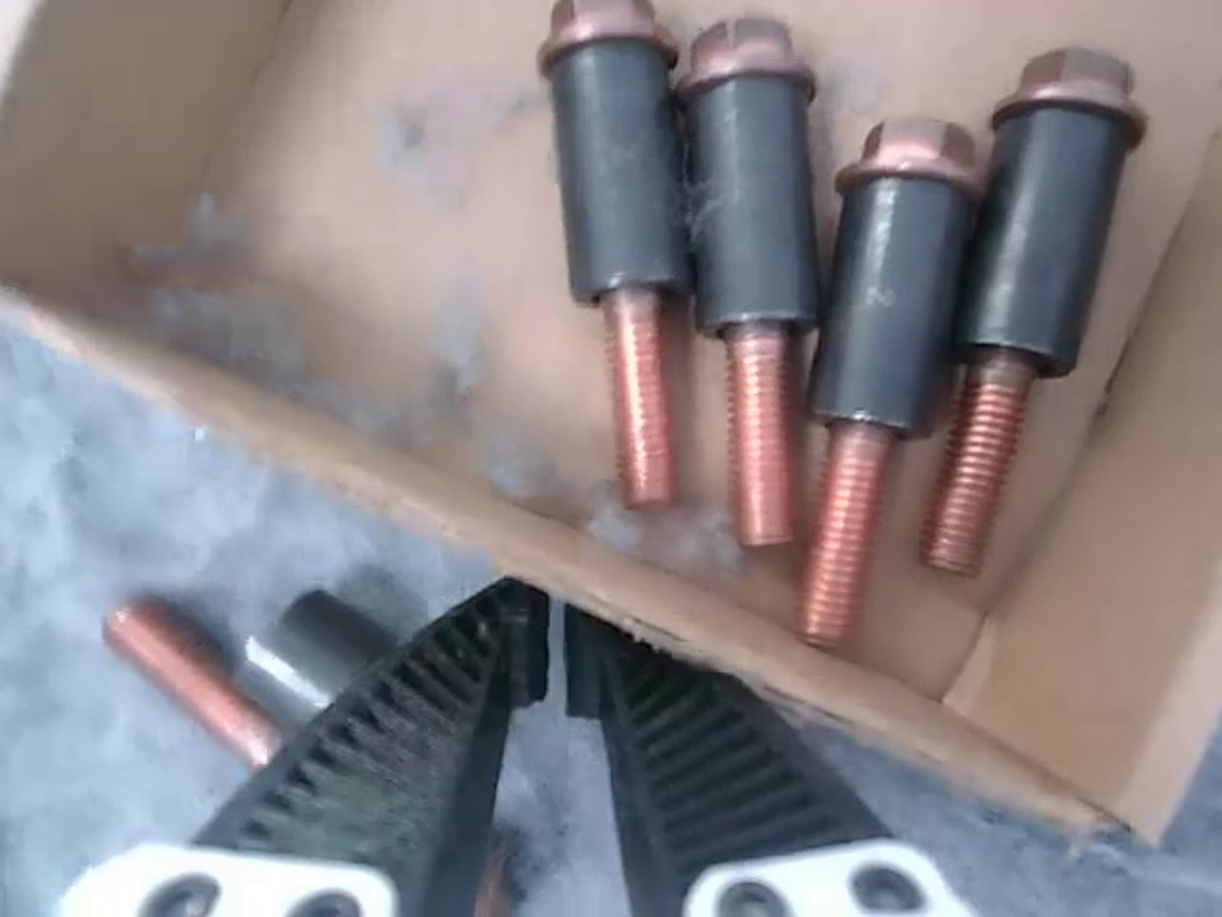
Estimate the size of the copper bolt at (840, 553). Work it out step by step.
Physical size ≈ 3.3 cm
Edges: (824, 644), (864, 422)
Size in pixels = sqrt((864 - 824)^2 + (644 - 422)^2) = 226 px
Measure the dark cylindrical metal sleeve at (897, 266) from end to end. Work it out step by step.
Physical size ≈ 3.6 cm
Edges: (869, 421), (914, 179)
Size in pixels = sqrt((914 - 869)^2 + (421 - 179)^2) = 246 px
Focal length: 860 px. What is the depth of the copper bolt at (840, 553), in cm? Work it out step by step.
Distance = focal length * physical size / size in pixels = 860 * 3.3 / 226 = 12.6 cm
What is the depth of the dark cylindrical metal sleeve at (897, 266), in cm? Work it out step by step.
Distance = focal length * physical size / size in pixels = 860 * 3.6 / 246 = 12.6 cm
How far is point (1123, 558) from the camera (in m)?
0.11
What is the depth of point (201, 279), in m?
0.14
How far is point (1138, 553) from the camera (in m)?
0.11
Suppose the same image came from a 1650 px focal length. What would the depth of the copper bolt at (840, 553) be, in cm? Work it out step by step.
Distance = focal length * physical size / size in pixels = 1650 * 3.3 / 226 = 24.1 cm
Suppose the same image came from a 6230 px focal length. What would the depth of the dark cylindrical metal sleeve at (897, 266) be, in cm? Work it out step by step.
Distance = focal length * physical size / size in pixels = 6230 * 3.6 / 246 = 91.2 cm
